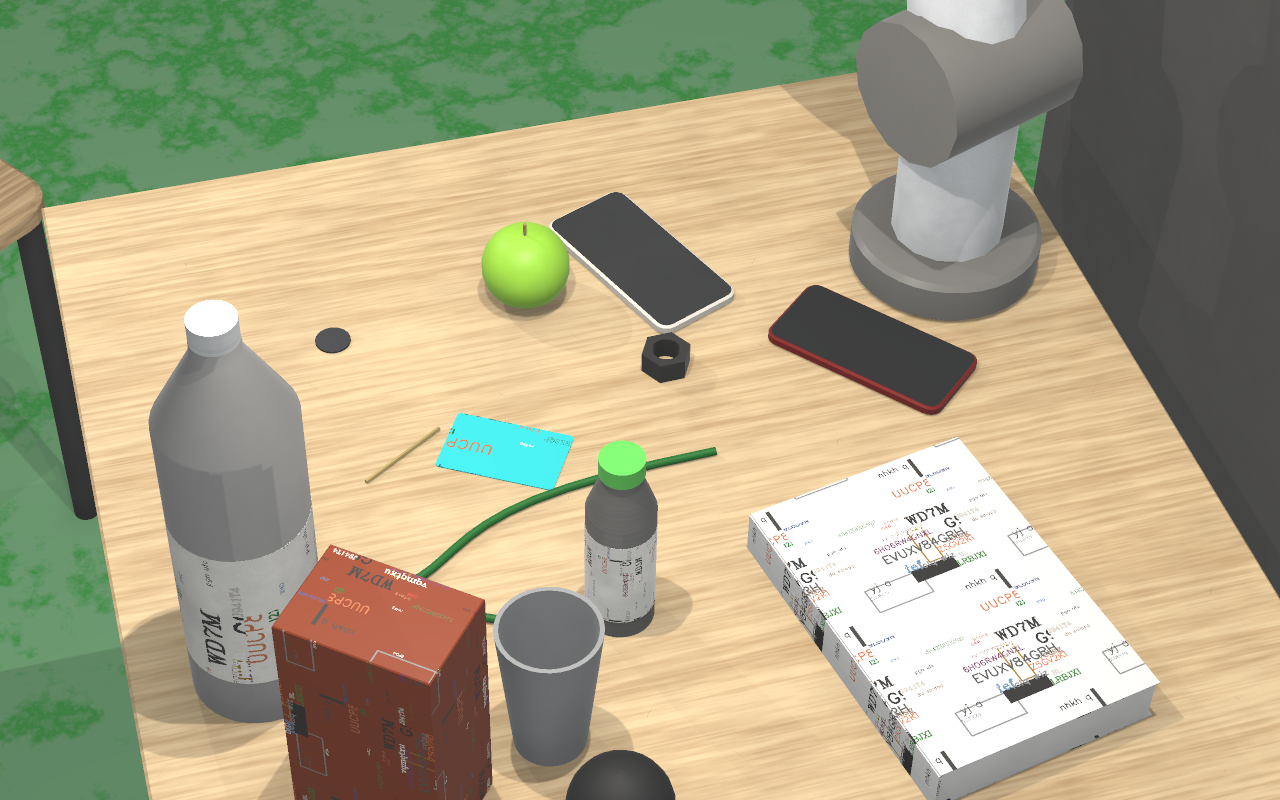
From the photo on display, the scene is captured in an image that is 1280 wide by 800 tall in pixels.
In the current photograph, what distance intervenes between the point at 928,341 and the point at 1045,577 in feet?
0.838

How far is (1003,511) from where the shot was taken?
5.529ft

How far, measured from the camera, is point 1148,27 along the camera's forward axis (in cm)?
195.4

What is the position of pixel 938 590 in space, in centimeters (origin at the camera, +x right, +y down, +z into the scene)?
(19.4, 12.4, 163.5)

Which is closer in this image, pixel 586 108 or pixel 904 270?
pixel 904 270

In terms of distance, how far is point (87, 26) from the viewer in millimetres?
3450

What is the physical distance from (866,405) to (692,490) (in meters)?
0.152

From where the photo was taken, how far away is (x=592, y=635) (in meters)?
1.536

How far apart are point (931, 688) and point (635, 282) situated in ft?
1.452

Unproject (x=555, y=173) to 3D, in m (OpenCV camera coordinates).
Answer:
(-0.066, -0.178, 1.976)

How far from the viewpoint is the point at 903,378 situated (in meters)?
1.809

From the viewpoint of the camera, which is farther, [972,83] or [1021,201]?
[1021,201]

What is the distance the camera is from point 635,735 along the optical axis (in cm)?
159.0

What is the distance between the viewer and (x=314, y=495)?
5.676 ft

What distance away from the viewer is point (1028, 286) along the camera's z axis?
188.2 cm

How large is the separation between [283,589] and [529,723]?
171 mm

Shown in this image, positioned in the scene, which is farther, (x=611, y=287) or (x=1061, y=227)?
(x=1061, y=227)
